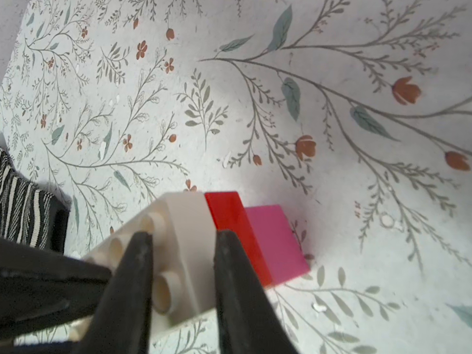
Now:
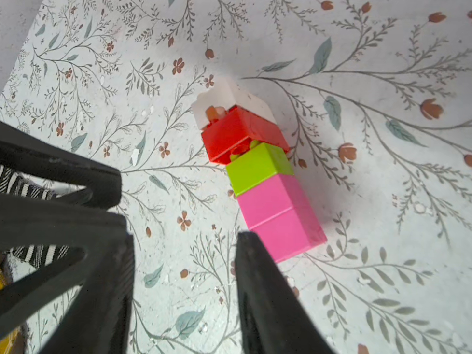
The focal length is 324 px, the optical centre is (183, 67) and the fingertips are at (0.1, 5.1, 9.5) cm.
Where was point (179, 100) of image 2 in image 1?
[141, 88]
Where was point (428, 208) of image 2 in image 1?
[397, 221]
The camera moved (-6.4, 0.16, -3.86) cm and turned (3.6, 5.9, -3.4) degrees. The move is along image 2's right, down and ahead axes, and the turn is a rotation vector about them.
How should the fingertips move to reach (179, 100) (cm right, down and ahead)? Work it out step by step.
In image 1: (141, 88)
Lens distortion: small
Without the rotation = (141, 88) rotated by (-3.6, -5.9, 3.4) degrees = (104, 106)
Parallax in x = 104 − 179 = -75 px
Pixels from centre = 104 − 183 = -79 px
Depth = (focal length × move right − pixels from centre × move ahead) ÷ parallax = (324 × (-6.4) − (-79) × (-3.86)) ÷ (-75) = (-2073.6 − 304.94) ÷ (-75) = -2378.54 ÷ (-75) = 31.7 cm
Right of the camera = (x − centre x) × depth ÷ focal length = (179 − 183) × 31.7 ÷ 324 = -0.4 cm
Down from the camera = (y − centre y) × depth ÷ focal length = (100 − 67) × 31.7 ÷ 324 = 3.2 cm
From the fingertips = (right, down, depth) − fingertips = (-0.4, 3.2, 31.7) − (0.1, 5.1, 9.5) = (-0.5, -1.9, 22.2) cm
Between the fingers? no
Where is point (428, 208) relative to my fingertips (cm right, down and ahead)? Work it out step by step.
In image 1: (397, 221)
Lens distortion: small
Without the rotation = (397, 221) rotated by (-3.6, -5.9, 3.4) degrees = (348, 248)
Parallax in x = 348 − 428 = -80 px
Pixels from centre = 348 − 183 = 165 px
Depth = (focal length × move right − pixels from centre × move ahead) ÷ parallax = (324 × (-6.4) − 165 × (-3.86)) ÷ (-80) = (-2073.6 − (-636.9)) ÷ (-80) = -1436.7 ÷ (-80) = 18.0 cm
Right of the camera ≈ 13.7 cm
Down from the camera ≈ 7.3 cm
From the fingertips = (right, down, depth) − fingertips = (13.7, 7.3, 18.0) − (0.1, 5.1, 9.5) = (13.6, 2.2, 8.5) cm
Between the fingers? no
